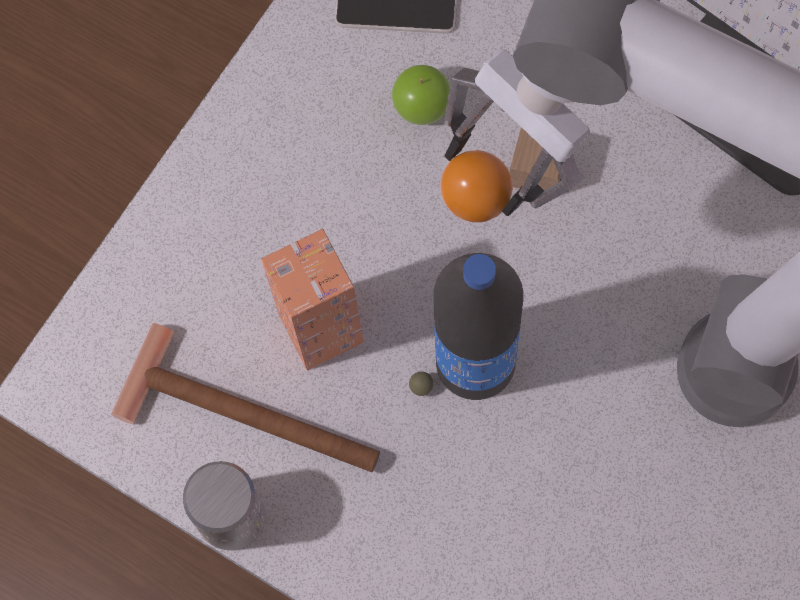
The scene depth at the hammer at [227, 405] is 1.89 m.
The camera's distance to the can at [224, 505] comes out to 1.77 m.
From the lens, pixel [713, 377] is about 1.79 m away.
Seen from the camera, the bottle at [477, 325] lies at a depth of 1.68 m.
